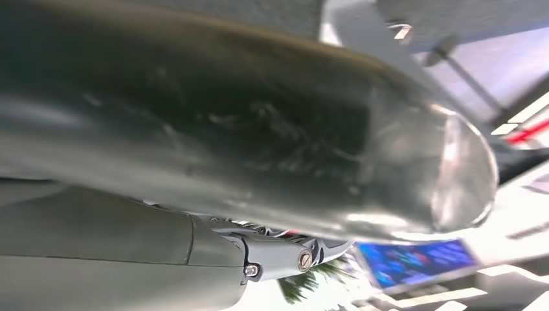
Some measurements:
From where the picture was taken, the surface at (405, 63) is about 1255 mm away.
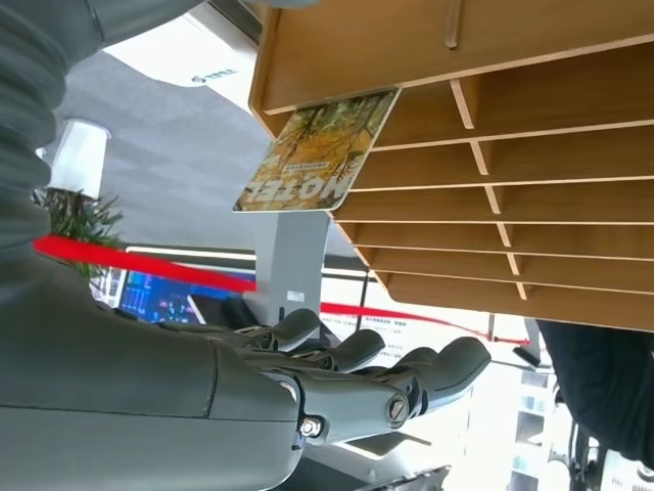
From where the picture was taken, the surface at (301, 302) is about 1458 mm away.
